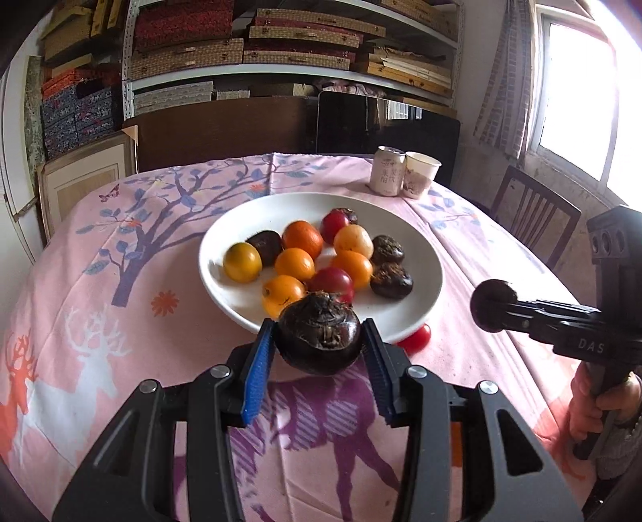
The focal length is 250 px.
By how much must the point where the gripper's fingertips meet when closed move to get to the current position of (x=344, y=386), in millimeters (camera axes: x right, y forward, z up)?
(21, 42, -58)

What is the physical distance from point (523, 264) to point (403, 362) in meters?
0.39

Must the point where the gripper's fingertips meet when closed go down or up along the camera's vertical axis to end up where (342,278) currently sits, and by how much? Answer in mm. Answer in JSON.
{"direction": "up", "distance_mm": 24}

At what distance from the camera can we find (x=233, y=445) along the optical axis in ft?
0.41

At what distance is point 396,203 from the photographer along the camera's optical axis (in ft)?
1.43

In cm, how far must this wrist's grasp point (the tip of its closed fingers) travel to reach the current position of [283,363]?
7.3

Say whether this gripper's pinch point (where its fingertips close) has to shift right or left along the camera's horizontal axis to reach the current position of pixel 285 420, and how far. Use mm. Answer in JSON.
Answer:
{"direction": "left", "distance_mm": 22}

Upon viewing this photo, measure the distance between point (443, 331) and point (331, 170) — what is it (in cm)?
43.2

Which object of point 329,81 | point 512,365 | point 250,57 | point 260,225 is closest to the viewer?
point 512,365

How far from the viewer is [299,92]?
1023 millimetres

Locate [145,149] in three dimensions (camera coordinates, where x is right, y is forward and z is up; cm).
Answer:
(-78.4, 83.4, 52.7)

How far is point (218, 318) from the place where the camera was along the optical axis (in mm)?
206

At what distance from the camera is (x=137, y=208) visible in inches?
13.68

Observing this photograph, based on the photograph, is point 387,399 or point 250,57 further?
point 250,57

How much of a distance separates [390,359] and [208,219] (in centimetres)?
32.6

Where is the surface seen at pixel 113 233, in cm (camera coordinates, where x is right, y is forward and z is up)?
(-31.9, 28.5, 4.9)

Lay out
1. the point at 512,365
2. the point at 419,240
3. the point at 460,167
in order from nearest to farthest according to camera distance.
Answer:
1. the point at 512,365
2. the point at 419,240
3. the point at 460,167

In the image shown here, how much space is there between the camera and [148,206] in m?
0.35

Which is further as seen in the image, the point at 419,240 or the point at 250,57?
the point at 250,57

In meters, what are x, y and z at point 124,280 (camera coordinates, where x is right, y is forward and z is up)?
(-0.223, 0.221, -0.018)

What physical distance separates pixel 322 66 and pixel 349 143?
435mm

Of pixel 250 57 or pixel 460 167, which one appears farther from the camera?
pixel 460 167

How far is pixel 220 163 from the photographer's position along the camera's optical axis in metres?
0.52

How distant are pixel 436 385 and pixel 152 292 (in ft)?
0.85

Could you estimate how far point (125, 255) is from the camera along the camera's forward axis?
252 mm

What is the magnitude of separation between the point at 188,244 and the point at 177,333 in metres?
0.13

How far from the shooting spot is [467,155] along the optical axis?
1.28 m
